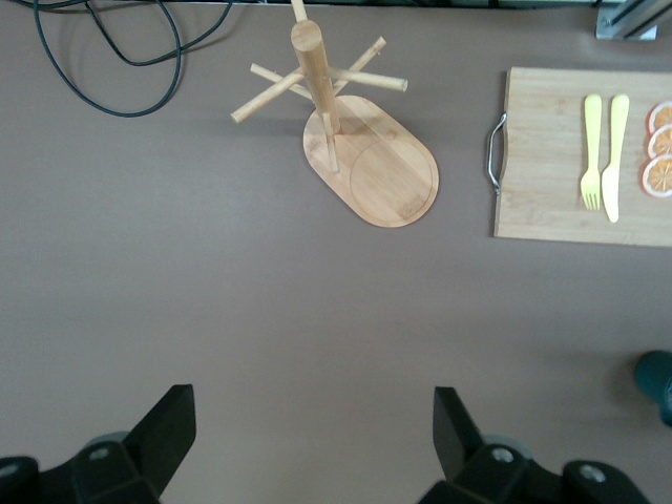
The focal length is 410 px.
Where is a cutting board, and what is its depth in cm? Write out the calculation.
Pixel: (540, 204)
Endpoints: (583, 242), (589, 72)
Size in pixels = √((589 - 583)² + (242 - 72)²) = 170 px
True size ≈ 23.7 cm
Depth = focal length · true size / size in pixels = 410 · 23.7 / 170 = 57.2 cm
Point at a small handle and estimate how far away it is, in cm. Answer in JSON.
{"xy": [502, 120], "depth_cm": 57.6}
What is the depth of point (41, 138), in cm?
62.8
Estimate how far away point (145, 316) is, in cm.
63.6
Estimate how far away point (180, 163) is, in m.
0.62
